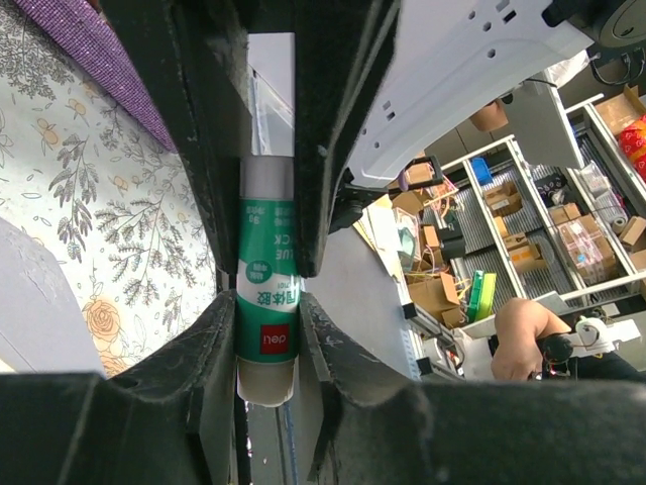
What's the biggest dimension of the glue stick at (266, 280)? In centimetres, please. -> 7.3 centimetres
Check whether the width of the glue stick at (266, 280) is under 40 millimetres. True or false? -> True
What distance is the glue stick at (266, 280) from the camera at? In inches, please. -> 4.9 inches
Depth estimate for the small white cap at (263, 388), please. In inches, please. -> 5.1 inches
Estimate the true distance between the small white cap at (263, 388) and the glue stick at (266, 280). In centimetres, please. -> 3.3 centimetres
